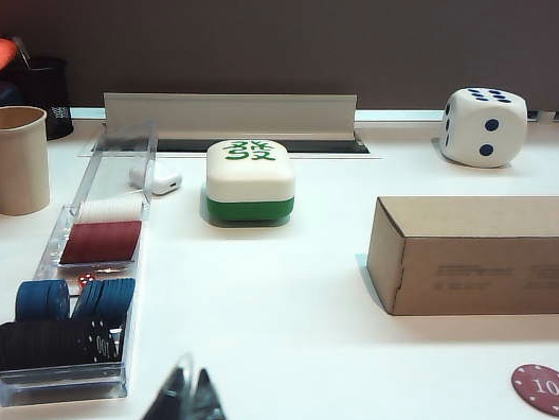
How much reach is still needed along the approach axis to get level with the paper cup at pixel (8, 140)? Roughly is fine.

34 centimeters

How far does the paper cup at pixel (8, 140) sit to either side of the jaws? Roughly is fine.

left by 20 centimeters

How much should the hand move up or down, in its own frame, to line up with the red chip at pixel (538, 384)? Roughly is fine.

down by 17 centimeters

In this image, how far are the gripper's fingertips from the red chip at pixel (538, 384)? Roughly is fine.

30 centimeters

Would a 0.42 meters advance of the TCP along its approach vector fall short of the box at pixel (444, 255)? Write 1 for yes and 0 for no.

0

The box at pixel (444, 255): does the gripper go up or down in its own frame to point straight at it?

down

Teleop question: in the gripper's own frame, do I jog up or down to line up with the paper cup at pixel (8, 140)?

down

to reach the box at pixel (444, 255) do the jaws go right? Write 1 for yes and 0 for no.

1

